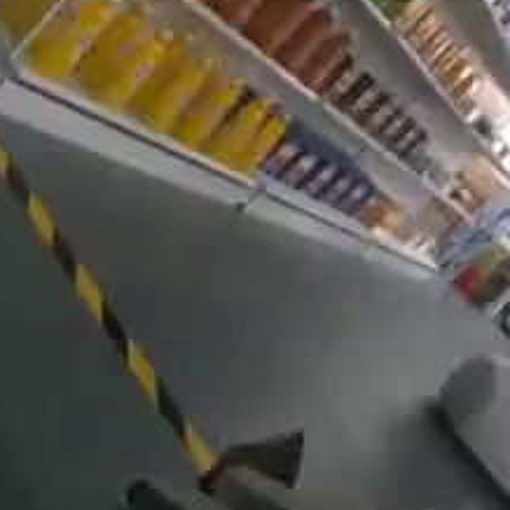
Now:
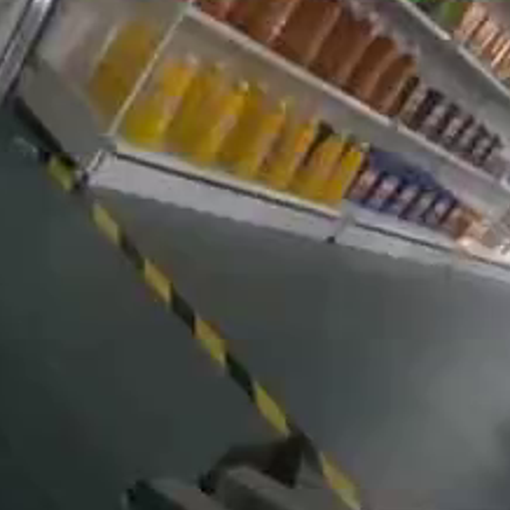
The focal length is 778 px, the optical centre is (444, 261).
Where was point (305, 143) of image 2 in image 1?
[225, 105]
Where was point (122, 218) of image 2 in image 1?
[13, 149]
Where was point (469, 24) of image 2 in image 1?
[411, 15]
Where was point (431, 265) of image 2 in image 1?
[339, 249]
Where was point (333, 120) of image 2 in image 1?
[258, 86]
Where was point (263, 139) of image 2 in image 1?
[181, 93]
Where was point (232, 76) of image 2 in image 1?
[157, 22]
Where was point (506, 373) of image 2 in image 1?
[396, 368]
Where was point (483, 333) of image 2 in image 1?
[379, 325]
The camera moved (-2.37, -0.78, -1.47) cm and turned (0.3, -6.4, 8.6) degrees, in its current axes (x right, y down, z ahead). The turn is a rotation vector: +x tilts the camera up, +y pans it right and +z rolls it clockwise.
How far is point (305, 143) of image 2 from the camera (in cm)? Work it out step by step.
Match in image 1: (225, 105)
Lens distortion: small
With the camera's turn undone = (225, 105) rotated by (-0.3, 6.4, -8.6) degrees = (296, 140)
Shift in x = 296 - 305 = -9 px, too small to triangulate
Depth by eye ≈ 219.1 cm
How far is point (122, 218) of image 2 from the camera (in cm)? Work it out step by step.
Match in image 1: (13, 149)
Lens distortion: too large to triangulate
Depth by eye ≈ 162.0 cm
